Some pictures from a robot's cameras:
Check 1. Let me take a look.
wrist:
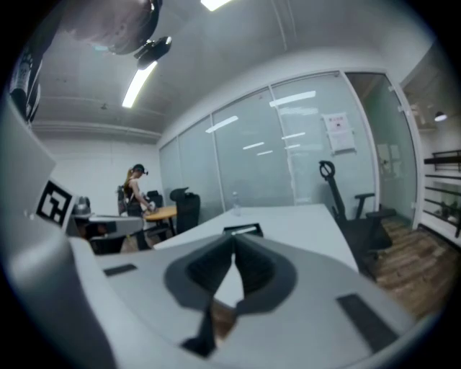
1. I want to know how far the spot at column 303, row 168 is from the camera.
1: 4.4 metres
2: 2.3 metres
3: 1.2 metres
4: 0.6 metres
3
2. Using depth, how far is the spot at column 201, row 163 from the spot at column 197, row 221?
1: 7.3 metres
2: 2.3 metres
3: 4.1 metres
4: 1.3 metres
4
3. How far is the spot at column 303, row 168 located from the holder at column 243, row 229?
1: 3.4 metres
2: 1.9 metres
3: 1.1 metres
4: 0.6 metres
3
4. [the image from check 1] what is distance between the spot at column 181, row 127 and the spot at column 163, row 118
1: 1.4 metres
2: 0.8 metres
1
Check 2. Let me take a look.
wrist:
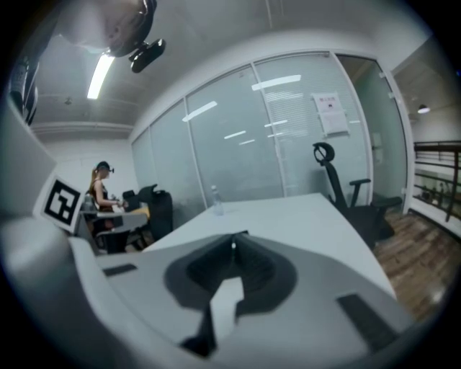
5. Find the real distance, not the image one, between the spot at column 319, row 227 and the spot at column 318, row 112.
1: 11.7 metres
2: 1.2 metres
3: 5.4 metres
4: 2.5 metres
2
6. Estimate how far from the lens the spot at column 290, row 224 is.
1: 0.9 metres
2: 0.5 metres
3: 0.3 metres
2
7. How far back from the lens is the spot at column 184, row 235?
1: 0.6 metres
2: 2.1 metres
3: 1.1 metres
1
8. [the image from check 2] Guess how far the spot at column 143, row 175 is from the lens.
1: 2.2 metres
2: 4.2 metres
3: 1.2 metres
1
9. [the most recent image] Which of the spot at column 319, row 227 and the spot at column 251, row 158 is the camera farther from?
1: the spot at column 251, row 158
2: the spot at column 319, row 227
1
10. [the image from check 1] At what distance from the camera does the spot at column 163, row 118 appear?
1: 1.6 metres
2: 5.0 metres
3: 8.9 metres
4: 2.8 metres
4
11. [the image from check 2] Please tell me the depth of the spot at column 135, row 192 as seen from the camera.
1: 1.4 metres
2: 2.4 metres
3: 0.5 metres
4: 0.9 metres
2
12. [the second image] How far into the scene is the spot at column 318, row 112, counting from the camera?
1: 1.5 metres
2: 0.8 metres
2
